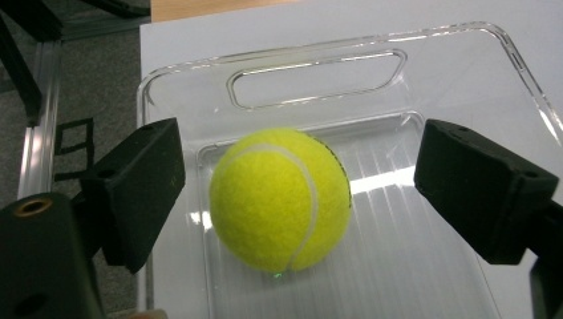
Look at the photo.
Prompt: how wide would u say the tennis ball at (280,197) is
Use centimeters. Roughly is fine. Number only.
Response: 6

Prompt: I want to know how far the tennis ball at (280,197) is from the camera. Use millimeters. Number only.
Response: 109

